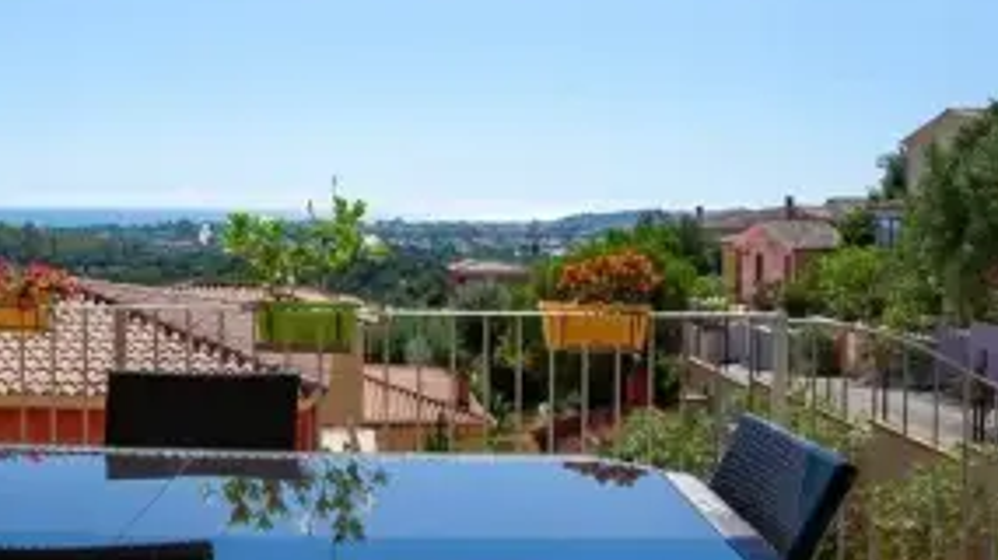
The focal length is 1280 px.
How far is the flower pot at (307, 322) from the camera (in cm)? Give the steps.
Endpoints: (255, 323), (357, 328)
Real span: about 38.4 cm
Span in the image = sqrt((357 - 255)^2 + (328 - 323)^2) = 102 px
Depth = focal length * real span / span in the image = 1280 * 38.4 / 102 = 481.9 cm
